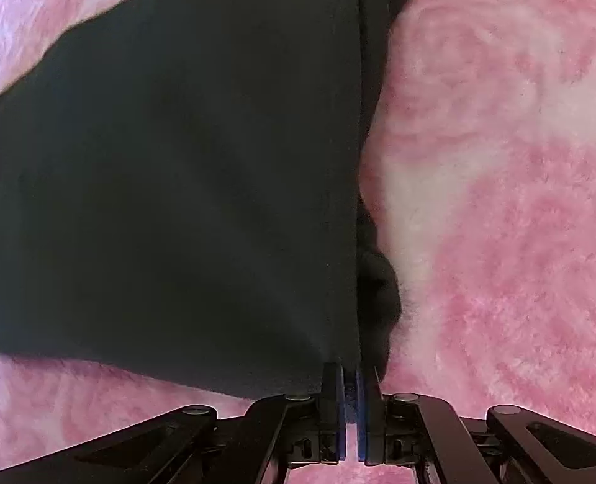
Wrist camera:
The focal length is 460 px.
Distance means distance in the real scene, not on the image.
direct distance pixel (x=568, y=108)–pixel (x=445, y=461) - 0.198 m
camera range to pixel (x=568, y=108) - 0.194 m
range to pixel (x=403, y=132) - 0.228 m
